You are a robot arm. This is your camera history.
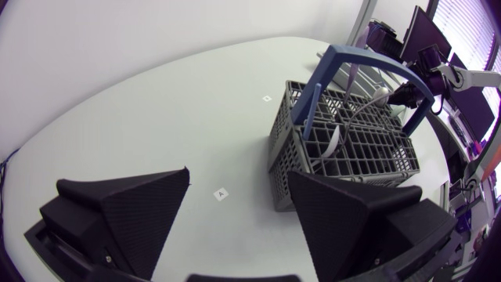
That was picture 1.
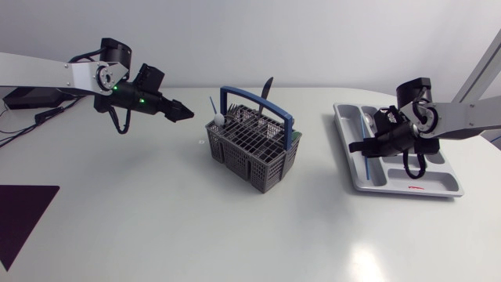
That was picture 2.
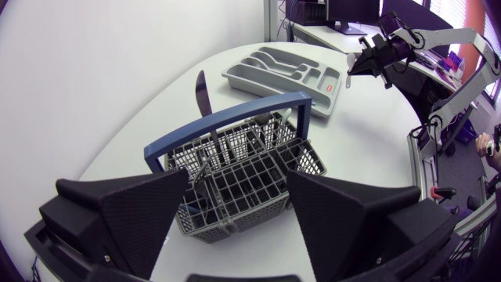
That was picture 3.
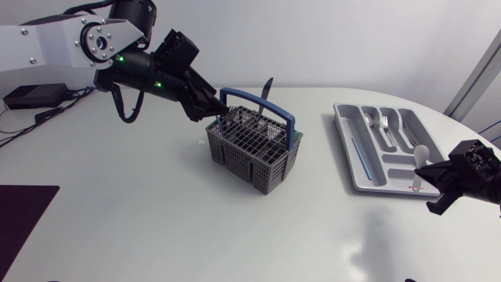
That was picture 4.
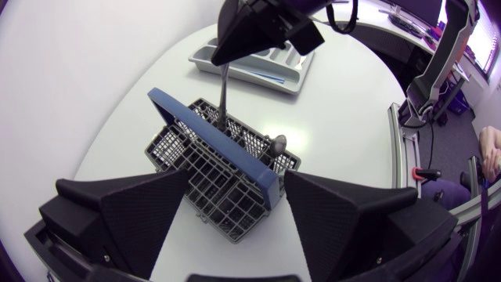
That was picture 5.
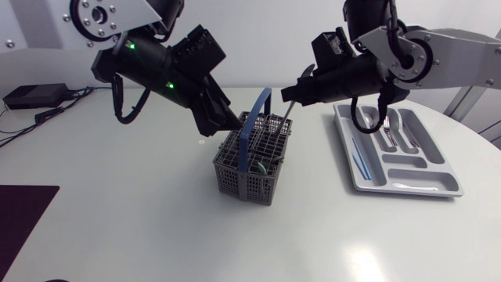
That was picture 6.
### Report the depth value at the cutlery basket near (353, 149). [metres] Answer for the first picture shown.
~0.172 m.

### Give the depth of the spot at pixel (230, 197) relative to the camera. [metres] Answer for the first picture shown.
~0.240 m.

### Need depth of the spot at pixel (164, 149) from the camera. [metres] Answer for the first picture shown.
~0.273 m.

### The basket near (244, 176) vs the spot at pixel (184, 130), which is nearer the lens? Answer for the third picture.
The spot at pixel (184, 130).

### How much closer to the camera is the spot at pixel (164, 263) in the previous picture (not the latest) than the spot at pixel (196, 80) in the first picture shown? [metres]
0.141 m.

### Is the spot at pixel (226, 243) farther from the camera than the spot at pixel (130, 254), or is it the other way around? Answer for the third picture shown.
The spot at pixel (226, 243).

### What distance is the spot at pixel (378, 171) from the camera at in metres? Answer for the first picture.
~0.161 m.

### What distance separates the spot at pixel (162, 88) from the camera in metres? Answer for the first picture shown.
~0.367 m.

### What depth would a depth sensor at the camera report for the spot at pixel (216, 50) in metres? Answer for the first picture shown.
~0.516 m.

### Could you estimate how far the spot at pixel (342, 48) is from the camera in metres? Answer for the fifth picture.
~0.586 m.

